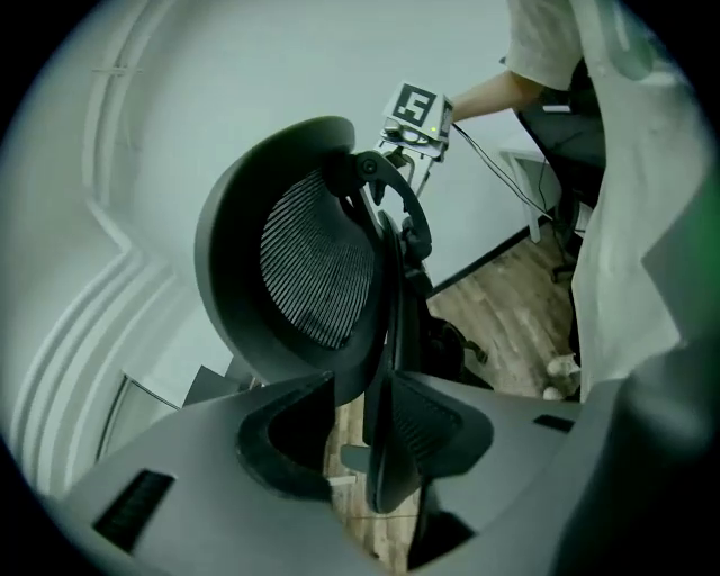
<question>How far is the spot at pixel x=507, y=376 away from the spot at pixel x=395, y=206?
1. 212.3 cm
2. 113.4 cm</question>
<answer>2. 113.4 cm</answer>
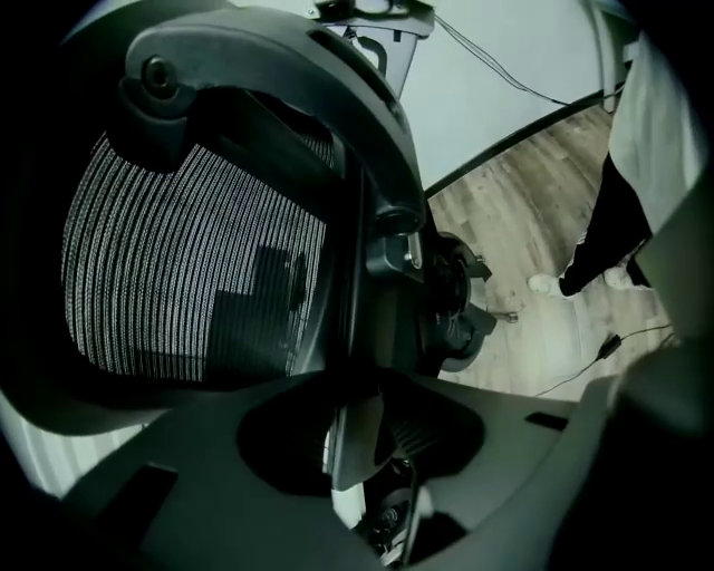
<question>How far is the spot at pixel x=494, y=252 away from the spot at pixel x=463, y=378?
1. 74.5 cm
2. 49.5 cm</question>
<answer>1. 74.5 cm</answer>
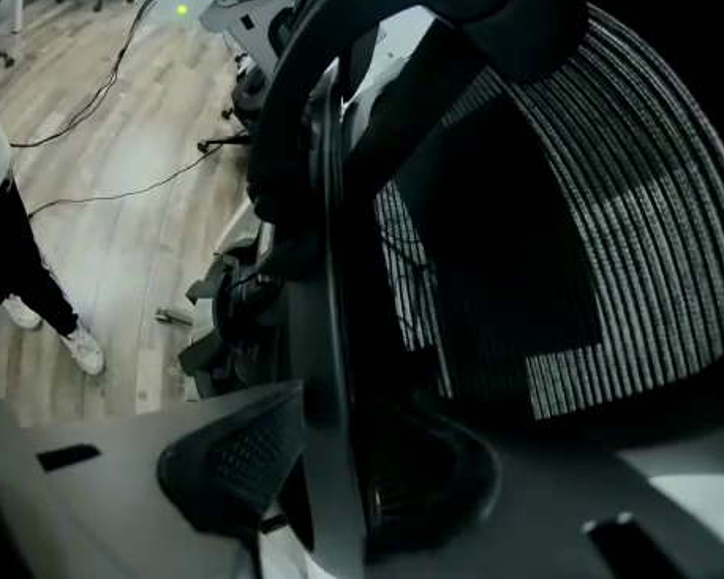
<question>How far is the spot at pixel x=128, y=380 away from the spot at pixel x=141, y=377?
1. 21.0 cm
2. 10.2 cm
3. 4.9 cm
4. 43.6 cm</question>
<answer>3. 4.9 cm</answer>
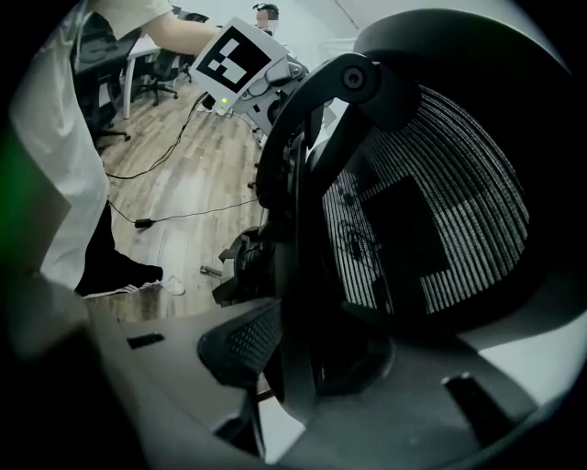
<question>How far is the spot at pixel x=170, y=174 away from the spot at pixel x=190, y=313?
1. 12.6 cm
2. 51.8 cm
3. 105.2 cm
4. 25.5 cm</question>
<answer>3. 105.2 cm</answer>
